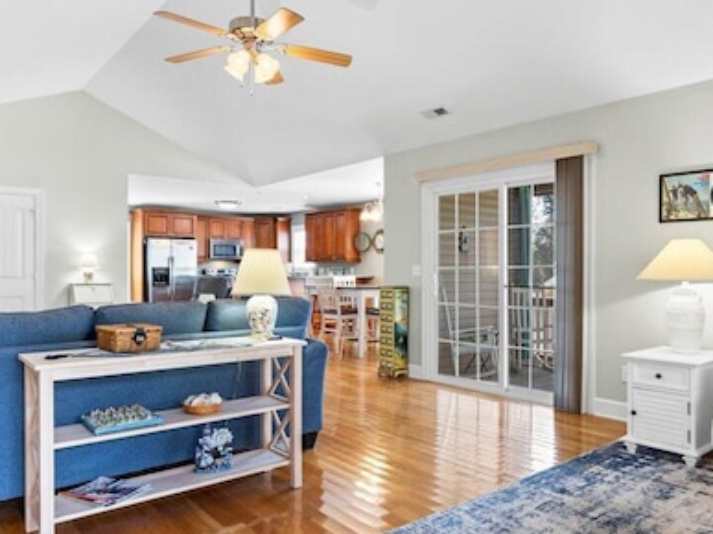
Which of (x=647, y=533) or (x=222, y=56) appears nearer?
(x=647, y=533)

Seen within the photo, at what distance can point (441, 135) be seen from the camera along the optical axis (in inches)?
214

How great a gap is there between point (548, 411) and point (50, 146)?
573 cm

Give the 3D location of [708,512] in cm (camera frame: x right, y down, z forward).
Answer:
(160, 112, 256)

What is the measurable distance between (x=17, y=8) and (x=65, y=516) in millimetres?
3041

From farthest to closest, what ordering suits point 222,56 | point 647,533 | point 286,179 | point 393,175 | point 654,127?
point 286,179, point 393,175, point 222,56, point 654,127, point 647,533

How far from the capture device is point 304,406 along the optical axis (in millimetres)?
3499

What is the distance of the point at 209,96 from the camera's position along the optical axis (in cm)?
597

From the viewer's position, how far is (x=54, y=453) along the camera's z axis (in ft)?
8.45

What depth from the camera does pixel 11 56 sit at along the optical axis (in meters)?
4.62

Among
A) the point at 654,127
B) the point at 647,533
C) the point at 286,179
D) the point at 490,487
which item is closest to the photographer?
the point at 647,533

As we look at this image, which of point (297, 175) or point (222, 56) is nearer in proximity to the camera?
point (222, 56)

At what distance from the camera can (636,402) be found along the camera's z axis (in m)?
3.43

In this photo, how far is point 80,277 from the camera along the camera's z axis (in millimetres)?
6635

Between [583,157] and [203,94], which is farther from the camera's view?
[203,94]

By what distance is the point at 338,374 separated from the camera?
613 centimetres

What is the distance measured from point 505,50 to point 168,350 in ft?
9.76

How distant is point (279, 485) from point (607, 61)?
3.36m

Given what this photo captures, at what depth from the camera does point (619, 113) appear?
420 centimetres

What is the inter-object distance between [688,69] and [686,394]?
2.08m

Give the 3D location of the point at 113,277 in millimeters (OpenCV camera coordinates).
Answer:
(-2774, 116, 6839)

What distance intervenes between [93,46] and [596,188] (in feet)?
13.9

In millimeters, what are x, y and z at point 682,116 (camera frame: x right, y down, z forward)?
(2221, -1021, 3846)
